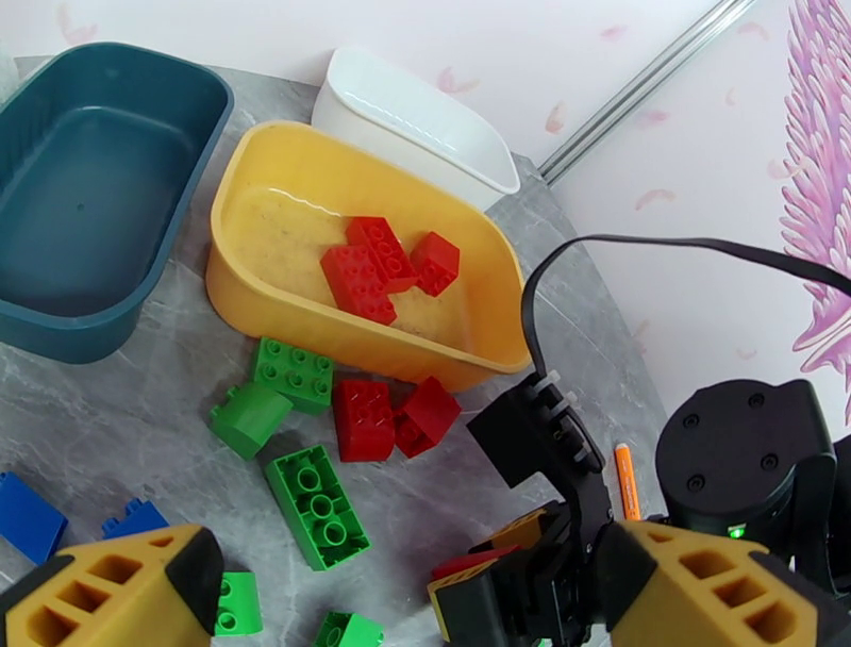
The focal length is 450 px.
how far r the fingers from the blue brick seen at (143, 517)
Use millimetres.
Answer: 140 mm.
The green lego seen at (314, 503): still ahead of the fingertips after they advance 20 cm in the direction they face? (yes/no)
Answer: No.
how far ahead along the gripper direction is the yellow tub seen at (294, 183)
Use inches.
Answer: 11.6 in.
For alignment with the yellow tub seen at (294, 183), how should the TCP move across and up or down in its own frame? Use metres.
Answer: Left by 0.096 m and up by 0.037 m.
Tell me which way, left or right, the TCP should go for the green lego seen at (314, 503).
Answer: Left.
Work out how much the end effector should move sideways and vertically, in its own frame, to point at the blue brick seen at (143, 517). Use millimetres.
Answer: Left by 120 mm and down by 57 mm.
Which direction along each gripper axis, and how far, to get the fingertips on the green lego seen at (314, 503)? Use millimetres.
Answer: Left by 56 mm, down by 102 mm and forward by 102 mm.
